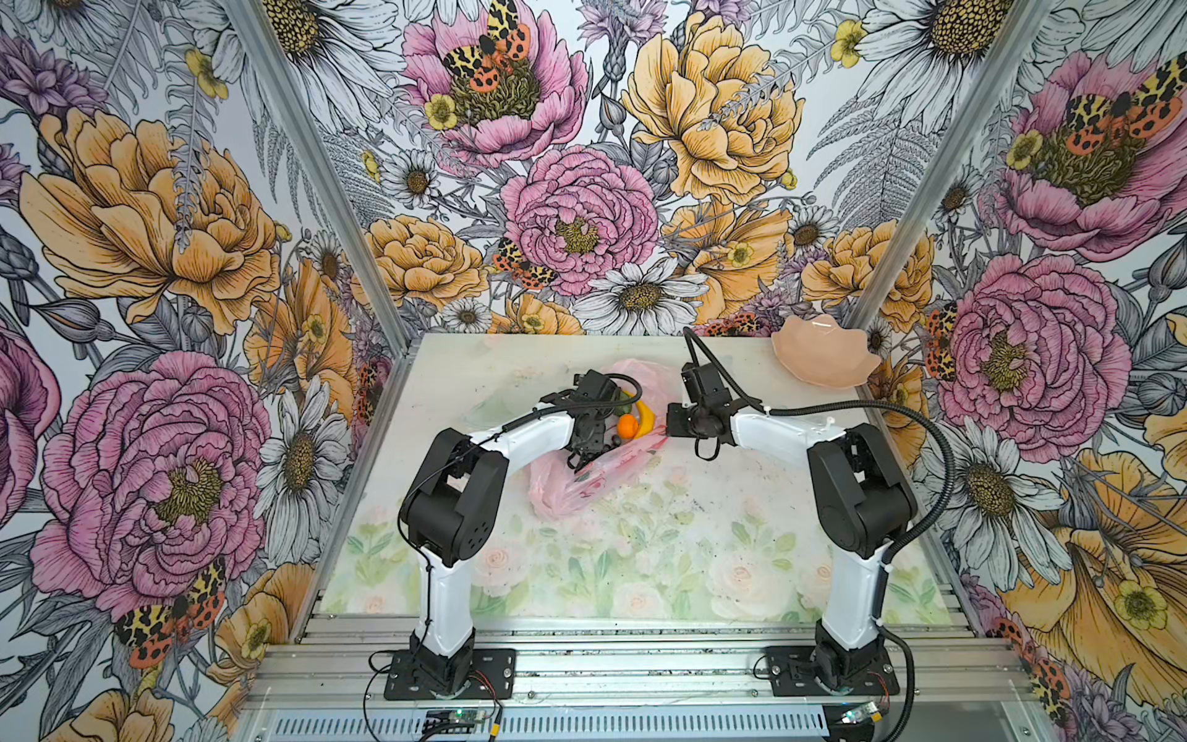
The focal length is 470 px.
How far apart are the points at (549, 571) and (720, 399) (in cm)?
44.2
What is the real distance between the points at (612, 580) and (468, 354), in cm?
68.6
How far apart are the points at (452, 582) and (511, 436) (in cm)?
18.8
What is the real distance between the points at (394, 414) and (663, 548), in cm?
68.2
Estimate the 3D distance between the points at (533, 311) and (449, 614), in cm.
78.0
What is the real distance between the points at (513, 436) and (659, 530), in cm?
44.4
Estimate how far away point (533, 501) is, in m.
0.86
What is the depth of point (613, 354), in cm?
122.7
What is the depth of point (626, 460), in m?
0.95
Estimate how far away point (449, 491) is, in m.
0.54
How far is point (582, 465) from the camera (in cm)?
93.9
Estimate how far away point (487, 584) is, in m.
0.85
